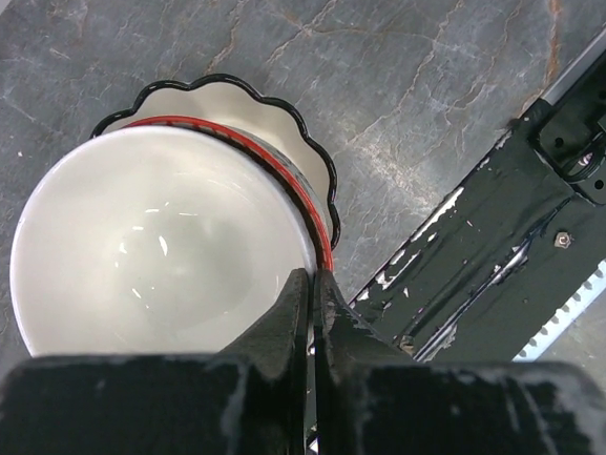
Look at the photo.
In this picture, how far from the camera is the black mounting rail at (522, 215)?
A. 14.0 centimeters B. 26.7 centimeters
B. 26.7 centimeters
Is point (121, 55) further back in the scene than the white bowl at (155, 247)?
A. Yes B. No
A. Yes
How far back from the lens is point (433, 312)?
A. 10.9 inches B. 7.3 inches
A. 10.9 inches
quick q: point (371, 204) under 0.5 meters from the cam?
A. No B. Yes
B. Yes
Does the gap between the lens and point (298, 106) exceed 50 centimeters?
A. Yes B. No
B. No
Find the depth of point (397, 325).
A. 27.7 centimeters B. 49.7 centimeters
A. 27.7 centimeters
